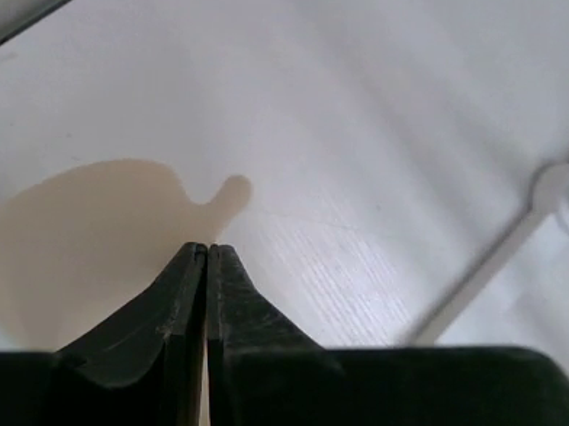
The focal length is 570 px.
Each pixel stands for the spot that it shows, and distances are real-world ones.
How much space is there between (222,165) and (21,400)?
0.375m

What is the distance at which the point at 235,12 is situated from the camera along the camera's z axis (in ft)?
1.337

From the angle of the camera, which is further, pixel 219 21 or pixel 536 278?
pixel 536 278

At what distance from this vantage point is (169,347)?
0.080m

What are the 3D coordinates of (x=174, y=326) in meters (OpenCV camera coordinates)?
(-0.017, 0.018, 0.089)

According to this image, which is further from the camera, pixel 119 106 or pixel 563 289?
pixel 563 289

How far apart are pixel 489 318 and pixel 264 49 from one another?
26.0 cm

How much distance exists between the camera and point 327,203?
42.4cm

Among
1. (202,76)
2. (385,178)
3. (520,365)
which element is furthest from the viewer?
(385,178)

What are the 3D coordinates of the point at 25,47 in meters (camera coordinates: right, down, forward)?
(-0.175, -0.112, 0.364)

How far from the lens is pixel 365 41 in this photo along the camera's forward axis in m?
0.437

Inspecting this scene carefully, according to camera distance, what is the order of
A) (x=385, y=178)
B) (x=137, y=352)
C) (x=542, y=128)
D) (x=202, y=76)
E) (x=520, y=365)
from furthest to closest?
(x=542, y=128) → (x=385, y=178) → (x=202, y=76) → (x=137, y=352) → (x=520, y=365)

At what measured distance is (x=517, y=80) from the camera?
18.74 inches

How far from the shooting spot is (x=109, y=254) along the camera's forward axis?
0.362 meters

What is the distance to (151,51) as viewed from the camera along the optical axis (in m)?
0.389

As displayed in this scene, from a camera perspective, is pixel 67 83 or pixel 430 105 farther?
pixel 430 105

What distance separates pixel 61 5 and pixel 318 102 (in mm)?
198

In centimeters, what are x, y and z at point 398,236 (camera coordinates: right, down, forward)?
(8.5, 1.8, 44.0)

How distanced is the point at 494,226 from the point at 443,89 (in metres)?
0.116

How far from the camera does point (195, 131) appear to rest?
1.302ft

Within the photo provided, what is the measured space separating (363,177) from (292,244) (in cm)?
7.5

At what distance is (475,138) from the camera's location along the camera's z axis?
0.463m

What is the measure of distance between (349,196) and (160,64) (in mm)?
168
